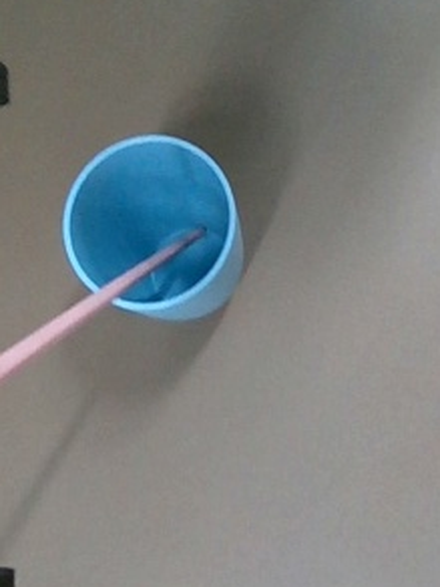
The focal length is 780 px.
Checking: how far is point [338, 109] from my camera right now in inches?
Approximately 18.0 inches.
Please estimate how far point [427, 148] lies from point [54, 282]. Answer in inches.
They're about 8.9 inches apart.
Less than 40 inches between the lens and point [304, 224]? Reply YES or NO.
YES.
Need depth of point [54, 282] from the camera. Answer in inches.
18.4 inches or so.
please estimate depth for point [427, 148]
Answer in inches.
About 17.5 inches.
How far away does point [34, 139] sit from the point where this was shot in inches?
The depth is 19.1 inches.
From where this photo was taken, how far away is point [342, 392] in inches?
Roughly 16.8 inches.
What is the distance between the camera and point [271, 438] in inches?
About 16.9 inches.
